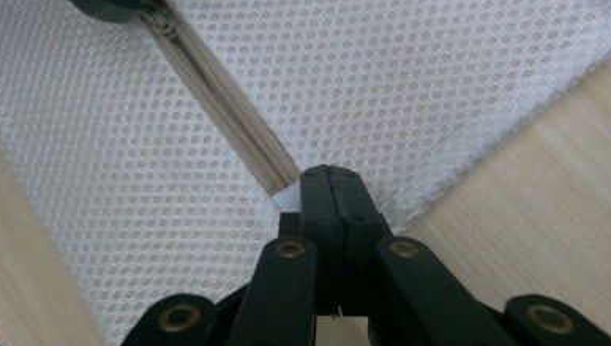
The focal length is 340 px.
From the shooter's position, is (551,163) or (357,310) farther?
(551,163)

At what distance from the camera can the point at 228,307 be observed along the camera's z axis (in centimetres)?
6.2

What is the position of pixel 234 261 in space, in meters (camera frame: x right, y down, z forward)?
(-0.024, 0.030, 0.114)

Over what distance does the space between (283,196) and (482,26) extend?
0.288ft

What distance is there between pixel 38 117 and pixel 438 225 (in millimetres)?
153

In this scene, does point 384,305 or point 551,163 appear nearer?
point 384,305

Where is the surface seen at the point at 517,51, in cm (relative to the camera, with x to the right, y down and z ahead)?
(7.0, -4.0, 11.4)

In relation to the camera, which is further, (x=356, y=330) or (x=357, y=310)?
(x=356, y=330)

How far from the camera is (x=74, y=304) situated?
11.8 cm

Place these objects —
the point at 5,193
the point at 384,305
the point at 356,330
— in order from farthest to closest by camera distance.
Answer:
the point at 5,193, the point at 356,330, the point at 384,305

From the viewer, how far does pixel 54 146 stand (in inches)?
5.06

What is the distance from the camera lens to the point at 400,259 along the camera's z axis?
0.064 meters

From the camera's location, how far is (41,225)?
124 mm

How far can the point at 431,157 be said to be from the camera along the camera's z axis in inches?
4.42

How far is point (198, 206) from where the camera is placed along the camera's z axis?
118mm

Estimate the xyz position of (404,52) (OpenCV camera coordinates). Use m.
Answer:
(0.034, -0.041, 0.117)

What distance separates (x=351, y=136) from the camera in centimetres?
11.6

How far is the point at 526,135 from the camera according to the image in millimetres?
112

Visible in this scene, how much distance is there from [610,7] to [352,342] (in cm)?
13.4

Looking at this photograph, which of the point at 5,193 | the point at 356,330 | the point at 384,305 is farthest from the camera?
the point at 5,193

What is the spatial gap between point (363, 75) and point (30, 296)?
0.142m

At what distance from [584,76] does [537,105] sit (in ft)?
0.062

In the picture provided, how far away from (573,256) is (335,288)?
0.081m
